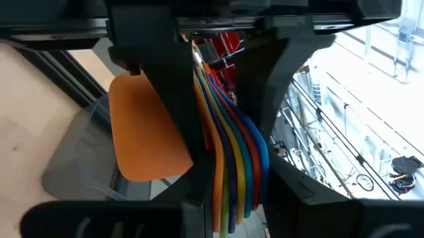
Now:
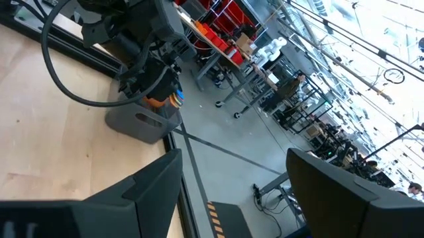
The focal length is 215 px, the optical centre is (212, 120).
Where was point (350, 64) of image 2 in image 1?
[328, 154]
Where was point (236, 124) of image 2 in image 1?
hidden
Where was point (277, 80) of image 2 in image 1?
hidden
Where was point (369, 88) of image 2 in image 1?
[340, 184]
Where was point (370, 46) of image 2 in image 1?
[350, 146]
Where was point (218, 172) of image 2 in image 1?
hidden
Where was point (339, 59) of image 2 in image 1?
[320, 145]
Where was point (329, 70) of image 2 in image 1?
[309, 152]
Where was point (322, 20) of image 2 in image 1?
[317, 107]
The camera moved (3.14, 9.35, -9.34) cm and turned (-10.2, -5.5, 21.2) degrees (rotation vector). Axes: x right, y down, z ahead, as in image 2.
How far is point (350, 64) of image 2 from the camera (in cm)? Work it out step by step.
Match in image 1: (328, 154)
Lens distortion: small
Without the rotation = (328, 154) rotated by (10.2, 5.5, -21.2) degrees = (354, 66)
Parallax in x = 354 − 350 = 4 px, too small to triangulate
Depth by eye ≈ 443.0 cm
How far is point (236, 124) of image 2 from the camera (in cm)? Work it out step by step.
Match in image 1: hidden, so can't triangulate
Depth by eye ≈ 384.4 cm
